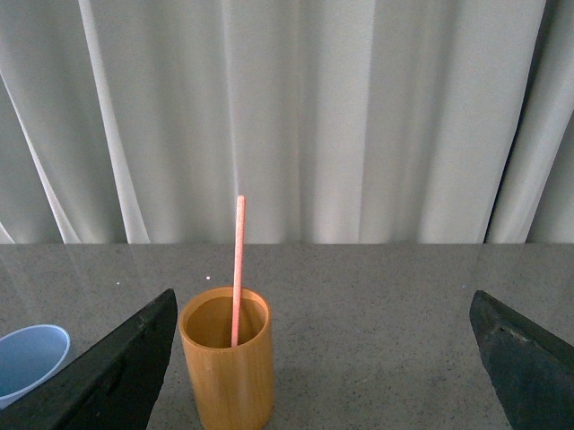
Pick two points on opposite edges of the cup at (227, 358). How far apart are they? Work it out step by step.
Physical span ~ 7.5 cm
Edges: (186, 359), (272, 357)
Span in pixels = sqrt((272 - 186)**2 + (359 - 357)**2) = 86 px
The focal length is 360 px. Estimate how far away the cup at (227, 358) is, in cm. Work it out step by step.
Distance = focal length * physical span / span in pixels = 360 * 7.5 / 86 = 31.4 cm
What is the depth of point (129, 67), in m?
0.493
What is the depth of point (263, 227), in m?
0.642
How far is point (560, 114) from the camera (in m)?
0.513
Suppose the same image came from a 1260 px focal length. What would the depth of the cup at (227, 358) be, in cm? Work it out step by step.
Distance = focal length * physical span / span in pixels = 1260 * 7.5 / 86 = 109.9 cm
